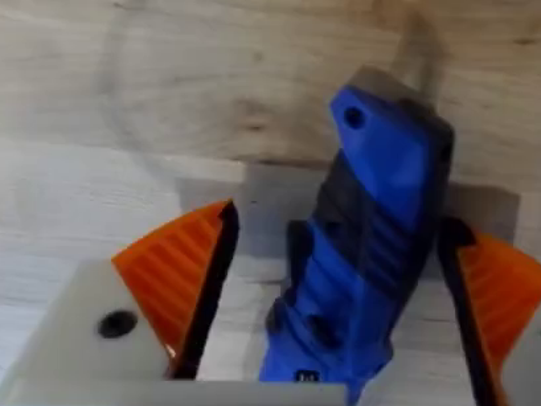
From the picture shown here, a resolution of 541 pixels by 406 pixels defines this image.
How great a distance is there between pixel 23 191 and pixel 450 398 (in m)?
0.228

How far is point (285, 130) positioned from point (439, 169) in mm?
64

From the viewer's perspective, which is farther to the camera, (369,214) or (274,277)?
(274,277)

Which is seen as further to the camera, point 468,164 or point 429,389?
point 429,389

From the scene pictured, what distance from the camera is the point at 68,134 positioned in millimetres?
212

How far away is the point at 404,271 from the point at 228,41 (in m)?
0.107

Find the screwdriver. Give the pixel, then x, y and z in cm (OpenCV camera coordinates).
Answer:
(365, 233), at (3.3, 1.1, 16.5)

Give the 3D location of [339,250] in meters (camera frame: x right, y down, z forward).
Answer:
(0.025, 0.017, 0.172)

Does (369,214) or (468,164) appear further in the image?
(468,164)

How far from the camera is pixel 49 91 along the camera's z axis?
0.204 m

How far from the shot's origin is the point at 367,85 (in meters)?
0.176

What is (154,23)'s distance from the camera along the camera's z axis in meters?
0.184

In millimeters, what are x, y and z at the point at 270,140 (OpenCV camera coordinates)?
(0, -25, 196)

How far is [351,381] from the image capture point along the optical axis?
201 millimetres

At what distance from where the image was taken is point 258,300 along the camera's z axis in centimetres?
23.4

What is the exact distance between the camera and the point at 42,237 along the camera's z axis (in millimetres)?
239

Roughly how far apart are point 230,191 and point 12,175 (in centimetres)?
9.7

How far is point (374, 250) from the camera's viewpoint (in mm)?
167
